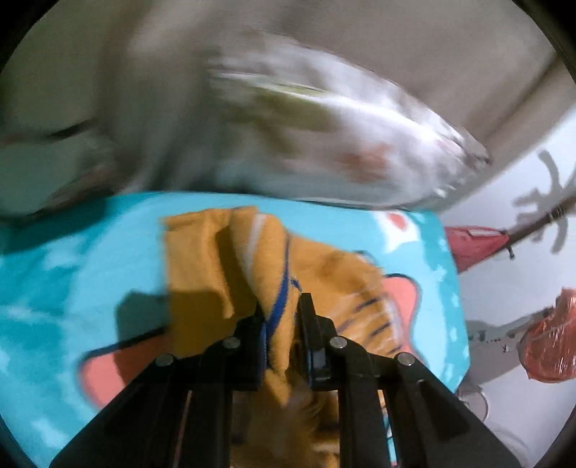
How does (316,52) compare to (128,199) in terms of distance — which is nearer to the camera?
(316,52)

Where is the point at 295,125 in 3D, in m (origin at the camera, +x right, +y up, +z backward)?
(0.010, 0.108, -0.188)

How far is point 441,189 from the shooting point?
1.235 feet

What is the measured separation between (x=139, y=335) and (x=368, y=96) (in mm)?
329

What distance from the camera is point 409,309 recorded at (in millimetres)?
332

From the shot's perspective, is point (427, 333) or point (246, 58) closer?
point (246, 58)

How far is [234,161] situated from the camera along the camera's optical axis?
240 millimetres

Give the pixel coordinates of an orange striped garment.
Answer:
(259, 259)

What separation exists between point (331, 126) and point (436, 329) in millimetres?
421

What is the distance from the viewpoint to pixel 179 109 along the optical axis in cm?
17.7

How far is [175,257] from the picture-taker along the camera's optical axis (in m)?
0.20

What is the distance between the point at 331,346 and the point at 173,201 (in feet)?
0.76

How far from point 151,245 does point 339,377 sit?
0.706 ft

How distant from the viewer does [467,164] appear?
1.008 feet

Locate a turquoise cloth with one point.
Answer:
(72, 259)

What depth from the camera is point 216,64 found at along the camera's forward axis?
0.13 m

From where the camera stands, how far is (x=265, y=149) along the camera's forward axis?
0.723 ft

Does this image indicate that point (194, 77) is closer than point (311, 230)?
Yes

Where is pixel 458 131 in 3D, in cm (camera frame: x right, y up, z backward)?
(29.5, 18.6, -25.5)
